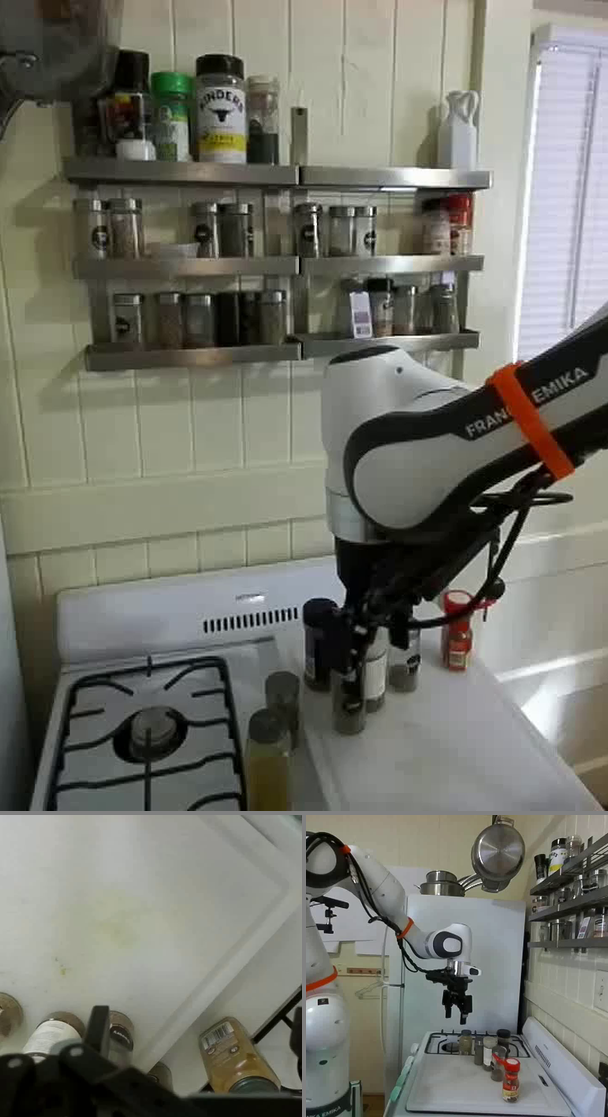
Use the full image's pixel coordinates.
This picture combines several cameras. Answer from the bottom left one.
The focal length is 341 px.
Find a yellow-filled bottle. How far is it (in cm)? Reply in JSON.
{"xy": [237, 1057], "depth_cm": 28.8}
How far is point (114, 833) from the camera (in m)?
0.274
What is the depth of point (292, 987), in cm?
35.2
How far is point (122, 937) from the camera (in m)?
0.299
